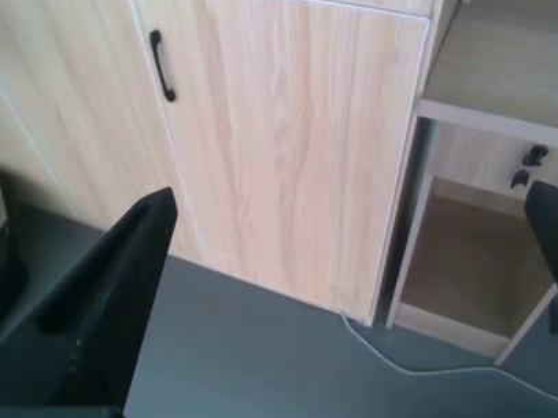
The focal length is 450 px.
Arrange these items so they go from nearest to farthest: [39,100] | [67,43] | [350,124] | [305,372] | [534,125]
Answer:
[534,125] → [350,124] → [67,43] → [39,100] → [305,372]

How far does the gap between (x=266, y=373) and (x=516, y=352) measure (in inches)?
22.25

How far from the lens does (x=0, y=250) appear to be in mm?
1064

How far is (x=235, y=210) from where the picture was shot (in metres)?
0.890

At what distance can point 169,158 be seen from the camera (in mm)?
862

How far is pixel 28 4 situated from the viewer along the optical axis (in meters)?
0.734

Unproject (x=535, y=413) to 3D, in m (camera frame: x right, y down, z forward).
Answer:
(0.537, 0.428, 0.905)

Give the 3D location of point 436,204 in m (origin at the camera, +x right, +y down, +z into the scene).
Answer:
(0.401, -0.009, 1.130)

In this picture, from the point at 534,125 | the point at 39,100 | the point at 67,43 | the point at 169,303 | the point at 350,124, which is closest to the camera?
the point at 534,125

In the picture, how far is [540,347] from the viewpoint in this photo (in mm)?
987

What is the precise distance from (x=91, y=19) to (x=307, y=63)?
1.138 ft

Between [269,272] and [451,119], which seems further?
[269,272]

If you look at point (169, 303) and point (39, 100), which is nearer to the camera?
point (39, 100)

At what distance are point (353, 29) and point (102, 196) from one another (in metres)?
0.740

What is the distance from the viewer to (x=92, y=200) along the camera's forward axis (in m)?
1.098

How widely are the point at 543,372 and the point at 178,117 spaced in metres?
0.927

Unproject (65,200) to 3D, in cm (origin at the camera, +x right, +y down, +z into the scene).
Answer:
(-52.9, -1.9, 115.5)

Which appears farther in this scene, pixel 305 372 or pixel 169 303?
pixel 169 303

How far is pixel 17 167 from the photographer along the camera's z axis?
113.1 cm

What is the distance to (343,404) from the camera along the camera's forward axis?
0.945m

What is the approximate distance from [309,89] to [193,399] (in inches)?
27.92

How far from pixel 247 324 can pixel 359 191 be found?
0.506m

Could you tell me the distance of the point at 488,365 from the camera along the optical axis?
973 mm
